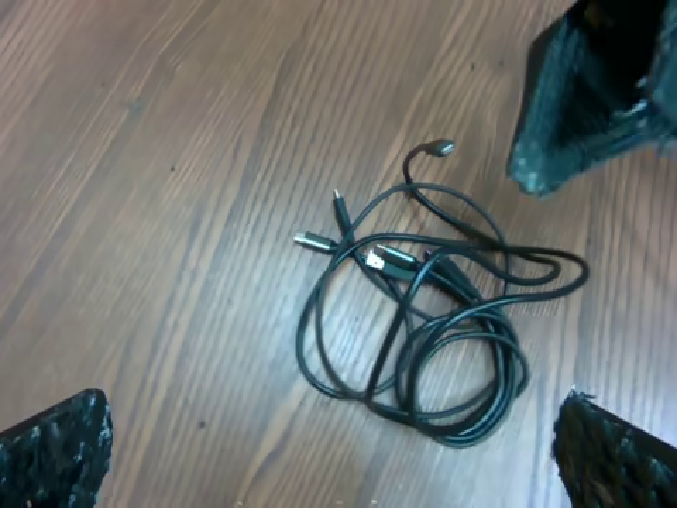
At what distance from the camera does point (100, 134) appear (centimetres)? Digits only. 38.0
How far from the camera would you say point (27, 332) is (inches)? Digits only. 13.0
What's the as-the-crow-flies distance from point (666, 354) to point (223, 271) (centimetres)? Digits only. 33.3
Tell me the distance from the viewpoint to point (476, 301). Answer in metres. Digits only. 0.331
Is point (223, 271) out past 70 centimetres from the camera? no
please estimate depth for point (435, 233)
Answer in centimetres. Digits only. 35.7
